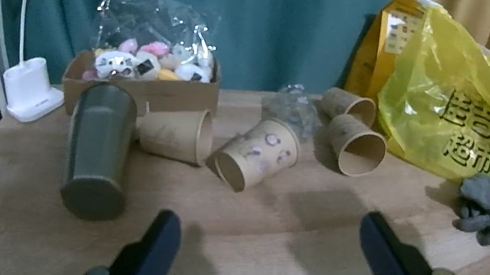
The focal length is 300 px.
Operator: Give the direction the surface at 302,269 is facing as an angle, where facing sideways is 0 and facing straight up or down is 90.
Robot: 90 degrees
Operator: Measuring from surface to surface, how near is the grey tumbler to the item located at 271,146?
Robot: 10.0 centimetres
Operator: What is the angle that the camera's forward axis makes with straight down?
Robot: 57 degrees
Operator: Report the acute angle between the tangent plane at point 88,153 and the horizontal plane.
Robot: 11 degrees
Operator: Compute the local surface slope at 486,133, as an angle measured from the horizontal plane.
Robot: 63 degrees
